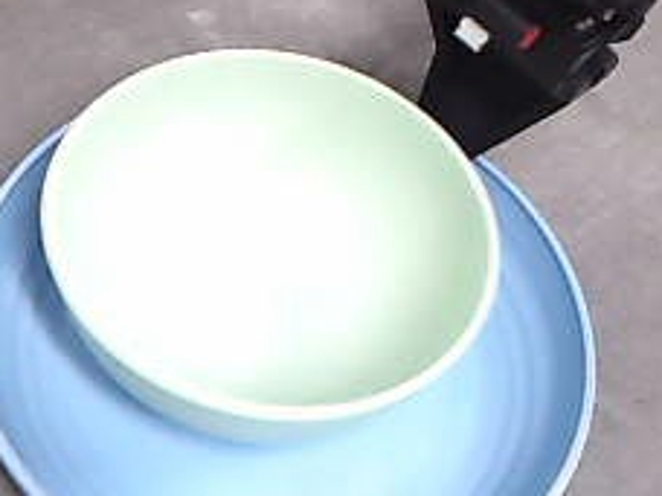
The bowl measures 134 mm across.
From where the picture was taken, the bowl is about 436 mm away.
